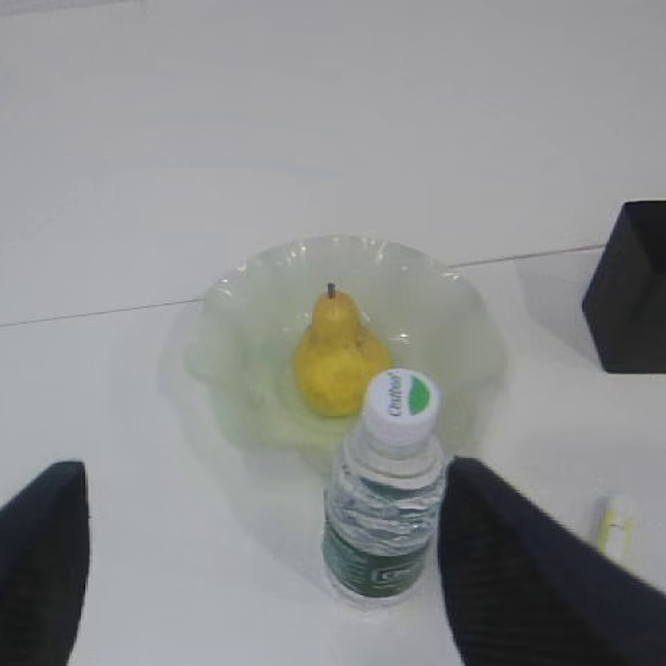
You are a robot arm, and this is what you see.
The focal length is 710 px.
[INFO] the pear sideways distance from gripper: right by 5.6 centimetres
[INFO] range to the bottle from gripper tips: 22.6 centimetres
[INFO] forward reach from fingertips to the pear: 33.6 centimetres
